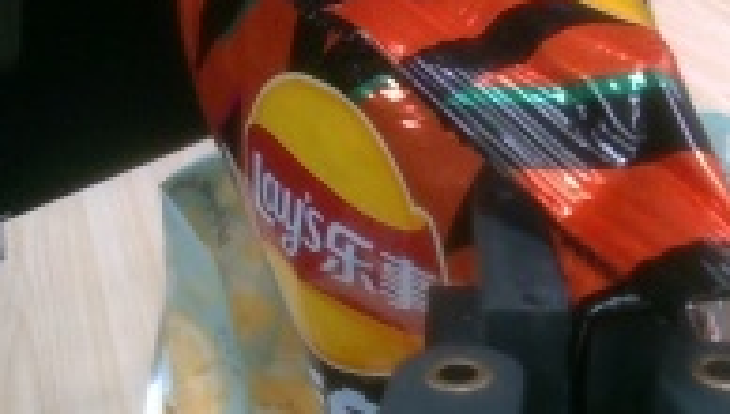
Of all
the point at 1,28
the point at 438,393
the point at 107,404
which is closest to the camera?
the point at 438,393

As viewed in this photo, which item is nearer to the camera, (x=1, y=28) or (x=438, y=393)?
(x=438, y=393)

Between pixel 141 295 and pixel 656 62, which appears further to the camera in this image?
pixel 141 295

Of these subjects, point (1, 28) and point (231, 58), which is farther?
point (1, 28)

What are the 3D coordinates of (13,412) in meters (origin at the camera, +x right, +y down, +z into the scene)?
(-0.141, 0.083, 0.352)

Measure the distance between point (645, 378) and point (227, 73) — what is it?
0.365 feet

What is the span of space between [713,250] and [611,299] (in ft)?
0.04

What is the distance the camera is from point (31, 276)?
42.2cm

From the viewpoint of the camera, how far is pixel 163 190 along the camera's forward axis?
40.0 cm

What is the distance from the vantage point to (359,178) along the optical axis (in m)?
0.12

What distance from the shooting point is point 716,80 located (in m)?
0.40

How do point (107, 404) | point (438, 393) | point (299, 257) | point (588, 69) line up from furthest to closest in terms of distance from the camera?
point (107, 404) > point (299, 257) > point (588, 69) > point (438, 393)

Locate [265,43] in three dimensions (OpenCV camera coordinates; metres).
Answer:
(-0.017, -0.028, 0.143)

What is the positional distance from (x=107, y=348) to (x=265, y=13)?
0.26 meters

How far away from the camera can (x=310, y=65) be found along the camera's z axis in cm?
12.9

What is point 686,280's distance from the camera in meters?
0.08

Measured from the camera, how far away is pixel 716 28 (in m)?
0.44

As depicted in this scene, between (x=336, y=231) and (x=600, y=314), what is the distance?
63mm

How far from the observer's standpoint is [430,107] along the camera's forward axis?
99mm

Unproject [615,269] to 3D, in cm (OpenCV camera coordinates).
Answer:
(2.5, 0.6, 8.0)

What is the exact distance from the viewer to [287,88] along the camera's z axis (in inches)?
5.40
